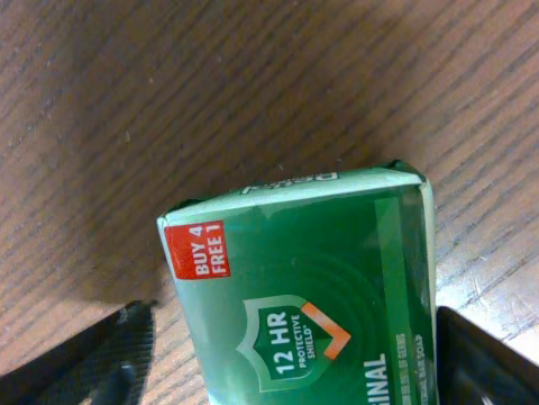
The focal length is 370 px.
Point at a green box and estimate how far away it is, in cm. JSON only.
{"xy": [299, 253], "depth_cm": 7.0}
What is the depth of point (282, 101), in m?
0.090
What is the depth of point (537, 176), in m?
0.092
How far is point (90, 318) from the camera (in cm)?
10.8
